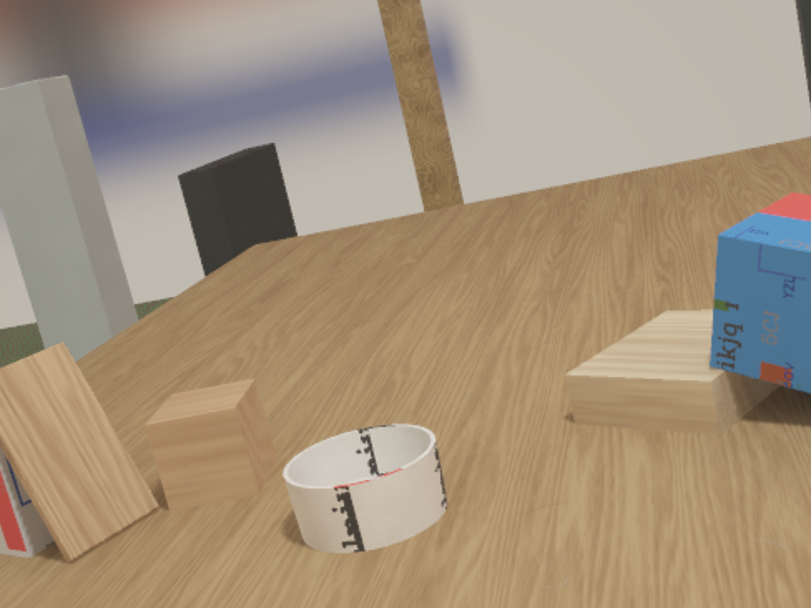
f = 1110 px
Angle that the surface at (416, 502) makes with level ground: 88°
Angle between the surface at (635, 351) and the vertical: 90°
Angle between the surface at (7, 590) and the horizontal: 0°
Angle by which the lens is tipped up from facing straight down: 77°
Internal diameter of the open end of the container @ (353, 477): 5 centimeters
